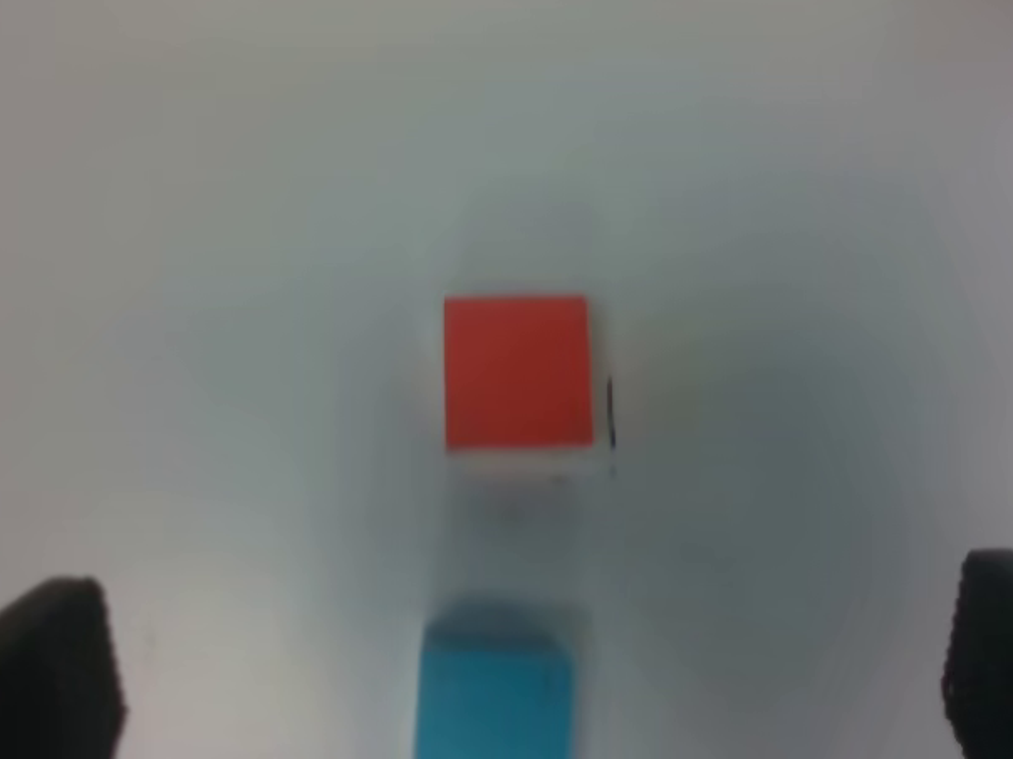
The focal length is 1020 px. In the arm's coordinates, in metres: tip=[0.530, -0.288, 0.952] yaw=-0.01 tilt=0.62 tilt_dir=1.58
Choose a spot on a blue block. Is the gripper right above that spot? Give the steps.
Blue block: at (497, 689)
Where the gripper would land: (485, 602)
Gap right in the image ~ 0.002 m
Gap up in the image ~ -0.022 m
Image right, in the arm's axes = (cos(yaw), sin(yaw)) = (cos(-0.01), sin(-0.01)) = (1.000, -0.010)
Image up, in the arm's axes = (-sin(yaw), cos(yaw)) = (0.010, 1.000)
Move = gap right * image right + gap up * image up = 0.002 * (1.000, -0.010) + (-0.022) * (0.010, 1.000) = (0.002, -0.022) m
Target = tip + move = (0.530, -0.288) + (0.002, -0.022) = (0.532, -0.310) m
Distance to move = sqrt(0.002**2 + (-0.022)**2) = 0.022 m
Lined up (within 0.02 m)? 0.022 >= 0.02, so no
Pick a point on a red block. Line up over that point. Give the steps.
Red block: at (520, 374)
Where the gripper would land: (485, 602)
Gap right in the image ~ 0.008 m
Gap up in the image ~ 0.059 m
Image right, in the arm's axes = (cos(yaw), sin(yaw)) = (cos(-0.01), sin(-0.01)) = (1.000, -0.010)
Image up, in the arm's axes = (-sin(yaw), cos(yaw)) = (0.010, 1.000)
Move = gap right * image right + gap up * image up = 0.008 * (1.000, -0.010) + 0.059 * (0.010, 1.000) = (0.009, 0.059) m
Target = tip + move = (0.530, -0.288) + (0.009, 0.059) = (0.539, -0.229) m
Distance to move = sqrt(0.009**2 + 0.059**2) = 0.060 m
Lined up to begin with (within 0.02 m)? 0.060 >= 0.02, so no
